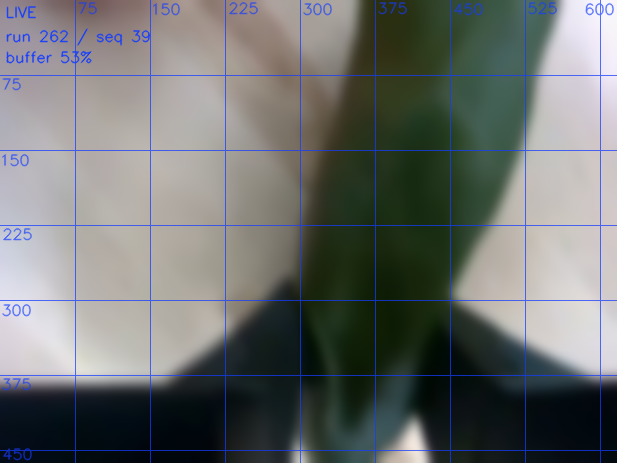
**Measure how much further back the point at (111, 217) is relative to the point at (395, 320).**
About 4.7 centimetres.

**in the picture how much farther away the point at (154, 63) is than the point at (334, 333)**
That's about 3.5 centimetres.

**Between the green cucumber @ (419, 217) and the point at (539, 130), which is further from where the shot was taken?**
The point at (539, 130) sits farther back.

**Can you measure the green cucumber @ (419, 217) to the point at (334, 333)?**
About 2.7 centimetres.

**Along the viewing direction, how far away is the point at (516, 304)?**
The point at (516, 304) sits about 12.5 centimetres away.

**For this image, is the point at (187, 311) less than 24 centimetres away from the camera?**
yes

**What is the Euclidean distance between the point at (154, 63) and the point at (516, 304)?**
Best guess: 12.6 centimetres.

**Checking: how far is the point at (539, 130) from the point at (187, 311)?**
11.6 centimetres

